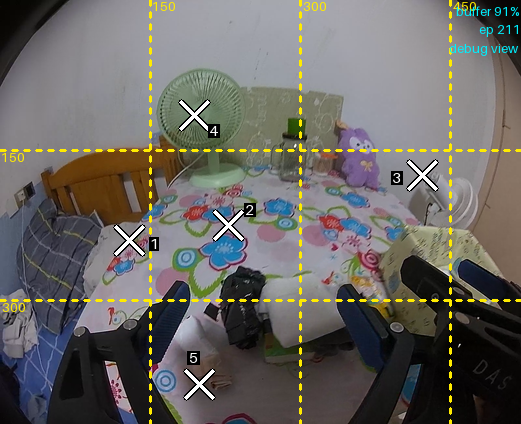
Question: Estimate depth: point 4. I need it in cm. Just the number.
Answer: 39.9

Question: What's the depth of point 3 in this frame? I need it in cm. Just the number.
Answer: 70.1

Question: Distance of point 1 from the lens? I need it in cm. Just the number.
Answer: 34.5

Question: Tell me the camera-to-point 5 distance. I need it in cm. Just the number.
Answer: 14.5

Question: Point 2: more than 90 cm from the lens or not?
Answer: nope

